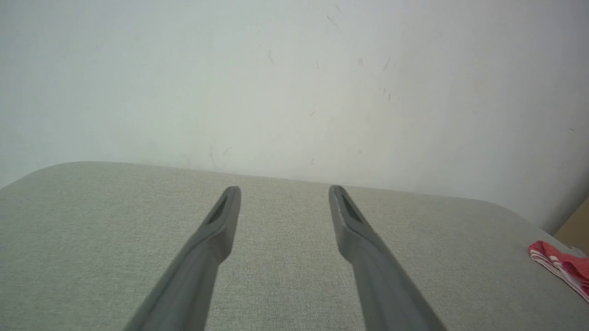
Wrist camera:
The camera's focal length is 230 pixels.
Query: Could you figure out which of the spot at pixel x=107, y=296 and the spot at pixel x=472, y=305 is farther away?
Result: spot at pixel x=472, y=305
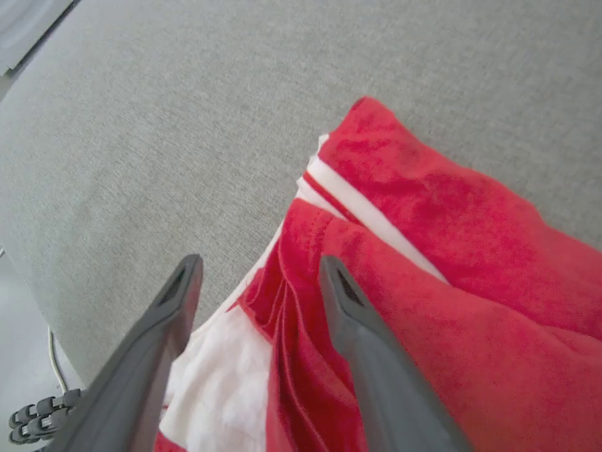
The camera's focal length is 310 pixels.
Query: Could you figure out which of the spot at pixel x=132, y=257 and the spot at pixel x=266, y=236 is farther away?
Result: spot at pixel x=132, y=257
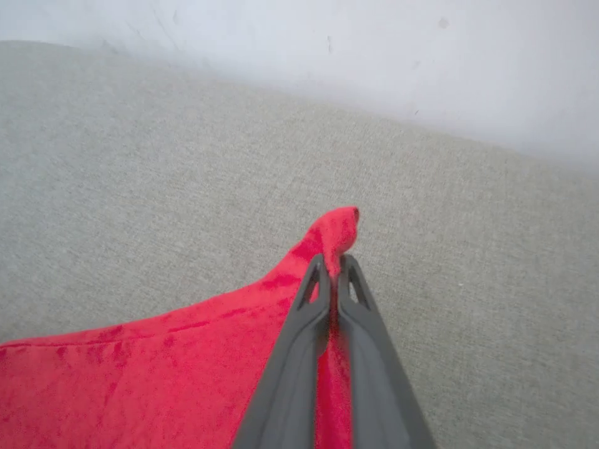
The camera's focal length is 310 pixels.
Query: Could you figure out which of the spot at pixel x=130, y=348 and the spot at pixel x=119, y=279 is farther away?
Result: spot at pixel x=119, y=279
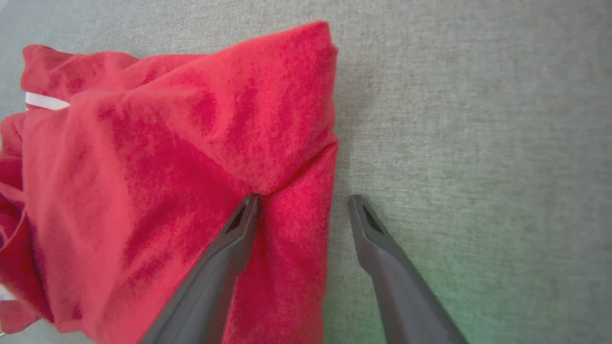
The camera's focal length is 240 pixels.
Query: Could you figure out which of the spot at pixel x=230, y=27 and the spot at pixel x=431, y=24 is farther away?
Result: spot at pixel x=230, y=27
